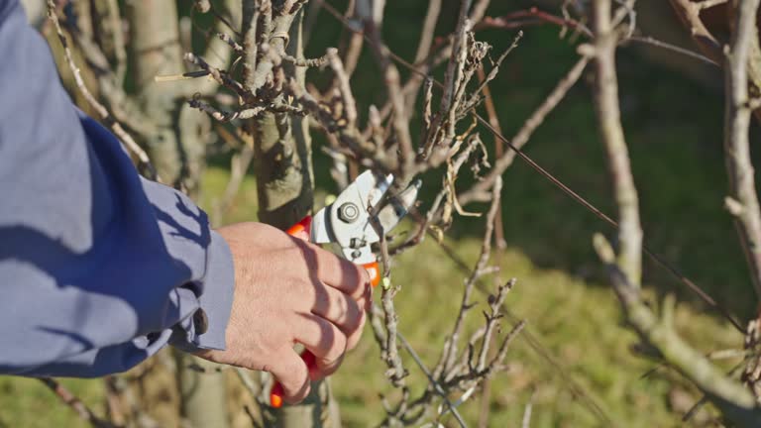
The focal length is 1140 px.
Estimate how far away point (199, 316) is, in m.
0.77
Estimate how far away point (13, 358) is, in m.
0.68
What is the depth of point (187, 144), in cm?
105.5
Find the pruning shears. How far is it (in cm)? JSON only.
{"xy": [355, 230], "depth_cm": 83.6}
